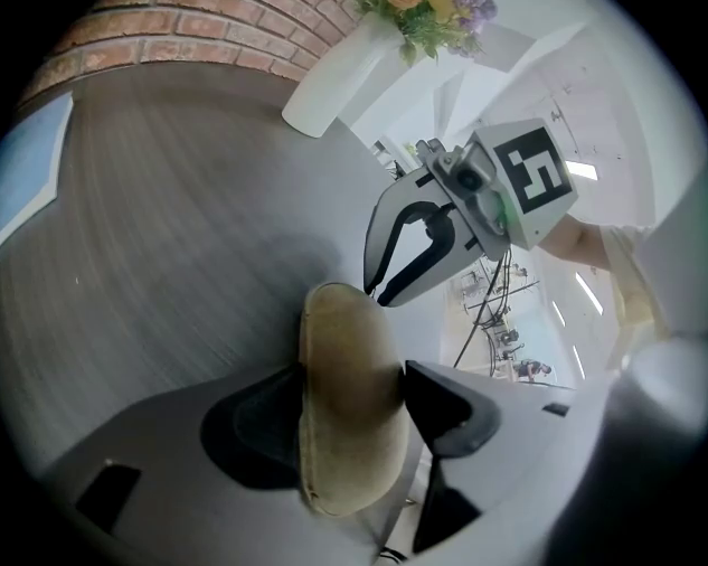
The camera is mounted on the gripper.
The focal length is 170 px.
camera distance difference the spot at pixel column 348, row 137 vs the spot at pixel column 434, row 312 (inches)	2.4
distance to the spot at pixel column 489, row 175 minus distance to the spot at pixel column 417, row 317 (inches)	-7.0
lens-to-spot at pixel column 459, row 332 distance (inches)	123.9
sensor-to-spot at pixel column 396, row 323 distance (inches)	8.7
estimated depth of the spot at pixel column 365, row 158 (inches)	15.4
